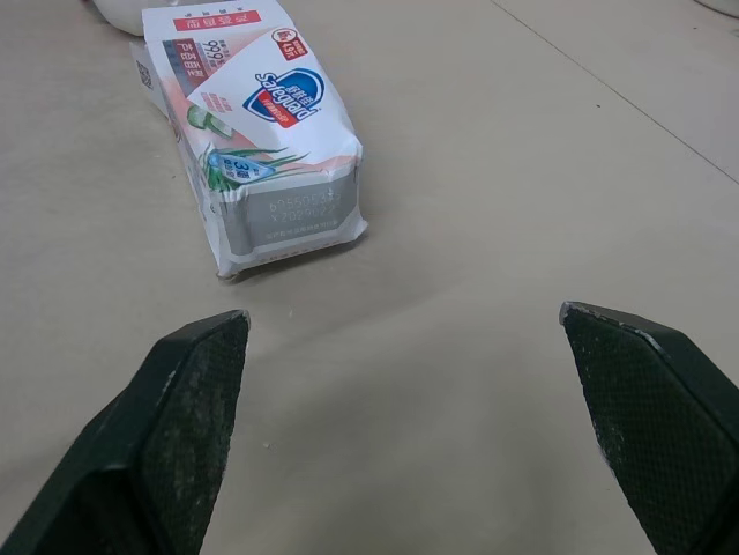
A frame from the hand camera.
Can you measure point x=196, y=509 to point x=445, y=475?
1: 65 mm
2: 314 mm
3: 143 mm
1: 65 mm
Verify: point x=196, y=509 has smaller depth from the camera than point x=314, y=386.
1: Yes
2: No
1: Yes
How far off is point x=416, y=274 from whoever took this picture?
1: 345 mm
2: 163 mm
2: 163 mm
